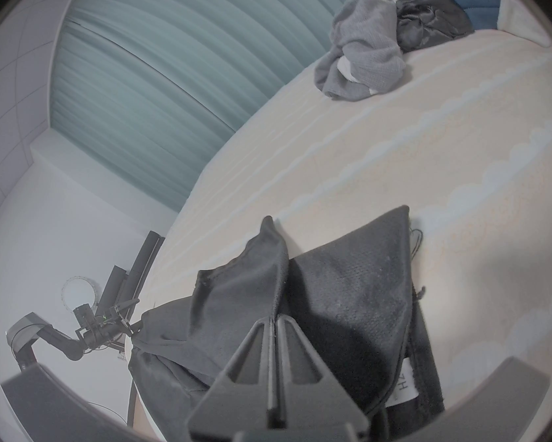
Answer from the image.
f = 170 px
1. Report the depth value at the surface at (330, 124). No need to be exact. Reply in plain English.
0.22 meters.
2. What's the camera depth reading for the surface at (280, 145)? No need to be exact. Reply in plain English.
Estimated at 0.30 meters.
3. Can you estimate how far the surface at (224, 274) is from the surface at (280, 145)? No need to be exact. Reply in plain English.
It comes to 0.24 meters.
4. i need the depth for the surface at (243, 174)
No need to be exact. Reply in plain English.
0.37 meters.
5. Work out which of the surface at (331, 204) and the surface at (237, 120) is closer to the camera. Reply in plain English.
The surface at (331, 204) is nearer the lens.
6. Tell me how far it is between the surface at (331, 204) and the surface at (243, 174). No need to be exact. Reply in plain English.
Looks like 0.28 meters.
7. Which object, the surface at (162, 199) or the surface at (224, 274), has more distance to the camera? Reply in plain English.
I think the surface at (162, 199).
8. Work out how far the surface at (330, 124) is from the surface at (162, 199). No need to be exact. Reply in plain English.
Around 2.65 meters, point to point.
